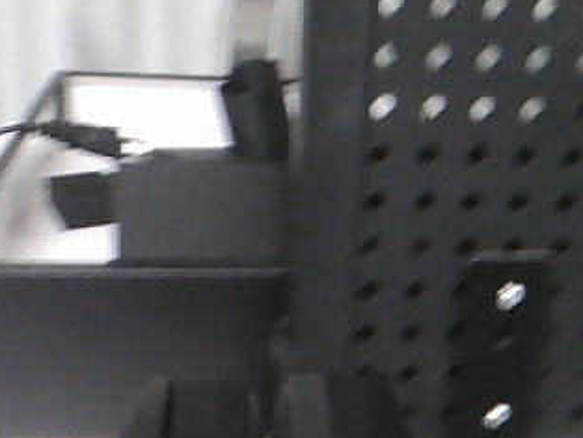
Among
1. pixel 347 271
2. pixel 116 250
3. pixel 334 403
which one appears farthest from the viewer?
pixel 116 250

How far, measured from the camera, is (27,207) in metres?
0.510

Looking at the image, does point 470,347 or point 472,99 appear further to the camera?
point 470,347

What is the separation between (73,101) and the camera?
675 millimetres

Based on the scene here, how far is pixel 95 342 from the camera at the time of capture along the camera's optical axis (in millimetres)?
340

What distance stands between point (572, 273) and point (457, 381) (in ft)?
0.178

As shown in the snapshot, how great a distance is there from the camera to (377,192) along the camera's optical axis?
0.983 ft

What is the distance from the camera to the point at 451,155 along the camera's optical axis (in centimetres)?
29.7

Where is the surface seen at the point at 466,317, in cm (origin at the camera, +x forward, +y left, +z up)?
(31.4, -5.9, -3.4)

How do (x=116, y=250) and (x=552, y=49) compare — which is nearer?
(x=552, y=49)

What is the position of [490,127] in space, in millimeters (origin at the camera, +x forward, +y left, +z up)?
(295, -64, 29)

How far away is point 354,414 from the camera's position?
10.5 centimetres

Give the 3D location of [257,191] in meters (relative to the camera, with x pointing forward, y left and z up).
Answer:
(0.352, 0.013, 0.011)

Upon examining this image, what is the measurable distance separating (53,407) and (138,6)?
0.714 meters

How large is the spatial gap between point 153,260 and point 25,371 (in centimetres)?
6.4

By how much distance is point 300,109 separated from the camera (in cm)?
28.9

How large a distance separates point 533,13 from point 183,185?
0.142 metres

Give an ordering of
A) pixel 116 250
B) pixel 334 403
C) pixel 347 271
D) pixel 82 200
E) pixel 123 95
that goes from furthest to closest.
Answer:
pixel 123 95 → pixel 82 200 → pixel 116 250 → pixel 347 271 → pixel 334 403

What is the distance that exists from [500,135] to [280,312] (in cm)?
10.5

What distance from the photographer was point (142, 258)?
0.339 m

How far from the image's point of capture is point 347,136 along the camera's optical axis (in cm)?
29.0

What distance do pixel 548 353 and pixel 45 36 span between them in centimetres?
79.5

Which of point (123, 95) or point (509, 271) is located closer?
point (509, 271)
